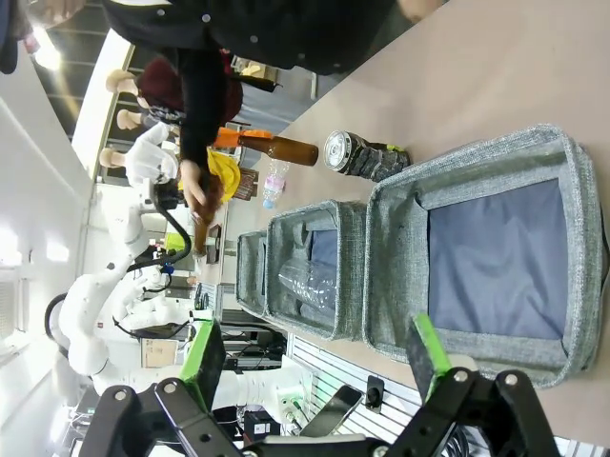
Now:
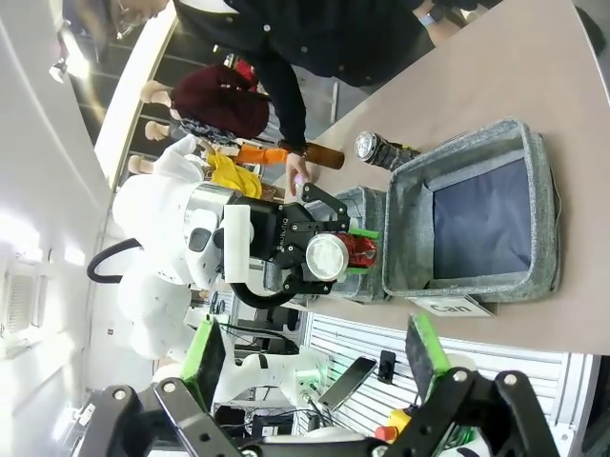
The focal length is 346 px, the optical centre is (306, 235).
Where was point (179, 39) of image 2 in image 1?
hidden
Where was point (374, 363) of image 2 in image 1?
[360, 395]
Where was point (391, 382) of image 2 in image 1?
[380, 411]
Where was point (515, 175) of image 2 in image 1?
[543, 202]
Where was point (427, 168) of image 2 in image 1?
[420, 181]
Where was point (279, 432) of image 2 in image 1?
[271, 431]
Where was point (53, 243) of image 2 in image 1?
[33, 243]
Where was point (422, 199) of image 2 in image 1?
[413, 219]
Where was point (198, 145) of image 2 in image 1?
[171, 132]
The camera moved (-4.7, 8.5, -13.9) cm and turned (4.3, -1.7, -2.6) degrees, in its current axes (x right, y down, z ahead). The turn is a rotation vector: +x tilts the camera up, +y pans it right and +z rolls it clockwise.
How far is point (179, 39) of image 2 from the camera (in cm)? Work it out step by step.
Same point in image 1: hidden, so can't triangulate
Estimated depth ≈ 569.1 cm
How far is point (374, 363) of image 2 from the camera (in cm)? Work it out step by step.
Same point in image 1: (360, 395)
Lens distortion: too large to triangulate
Estimated depth ≈ 77.8 cm
